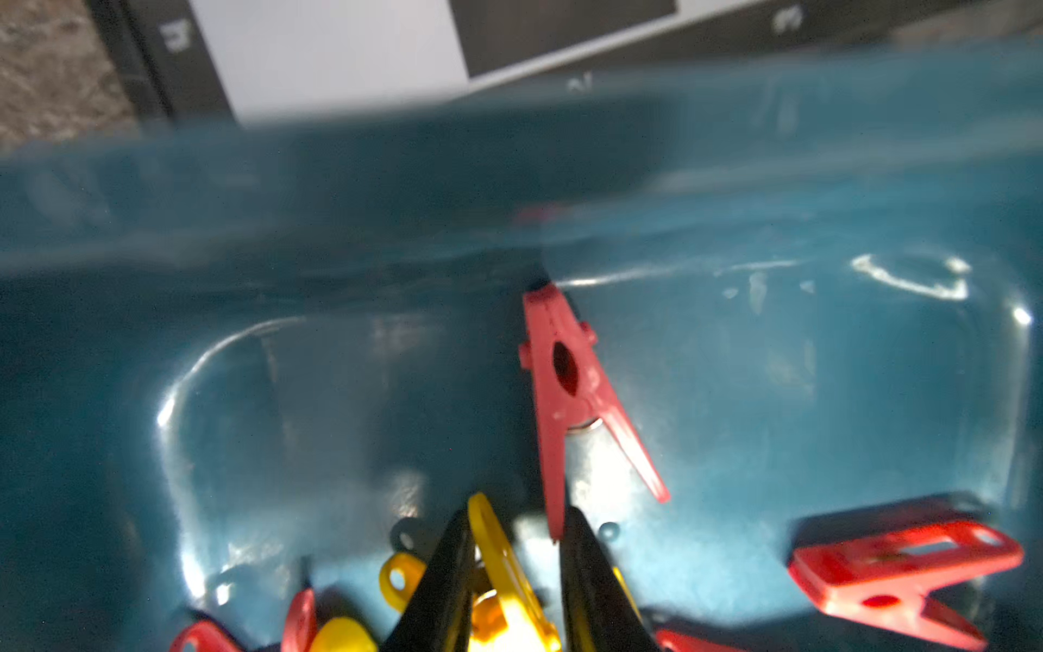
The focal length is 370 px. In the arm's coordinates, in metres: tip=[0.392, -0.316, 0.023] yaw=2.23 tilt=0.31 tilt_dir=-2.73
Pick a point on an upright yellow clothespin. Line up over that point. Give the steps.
Upright yellow clothespin: pixel (496, 554)
Going straight down, the gripper lands at: (512, 523)
Error right in the picture ≈ -0.004 m
Error up in the picture ≈ 0.000 m
Picture right, in the arm's axes = (cos(yaw), sin(yaw)) = (cos(2.23), sin(2.23)) = (-0.612, 0.790)
Picture up, in the arm's axes = (-sin(yaw), cos(yaw)) = (-0.790, -0.612)
Move = error right · picture right + error up · picture up = -0.004 · (-0.612, 0.790) + 0.000 · (-0.790, -0.612) = (0.002, -0.003) m
Target = tip + move = (0.392, -0.316) + (0.002, -0.003) = (0.394, -0.319) m
Distance to move = √(0.002² + (-0.003)²) = 0.004 m
Already lined up (within 0.02 m)? 0.004 < 0.02, so yes
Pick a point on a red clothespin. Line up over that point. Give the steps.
Red clothespin: pixel (565, 384)
Going straight down, the gripper lands at: (512, 523)
Error right in the picture ≈ 0.011 m
Error up in the picture ≈ 0.039 m
Picture right, in the arm's axes = (cos(yaw), sin(yaw)) = (cos(2.23), sin(2.23)) = (-0.612, 0.790)
Picture up, in the arm's axes = (-sin(yaw), cos(yaw)) = (-0.790, -0.612)
Move = error right · picture right + error up · picture up = 0.011 · (-0.612, 0.790) + 0.039 · (-0.790, -0.612) = (-0.038, -0.015) m
Target = tip + move = (0.392, -0.316) + (-0.038, -0.015) = (0.354, -0.331) m
Distance to move = √((-0.038)² + (-0.015)²) = 0.041 m
Already lined up (within 0.02 m)? 0.041 ≥ 0.02, so no
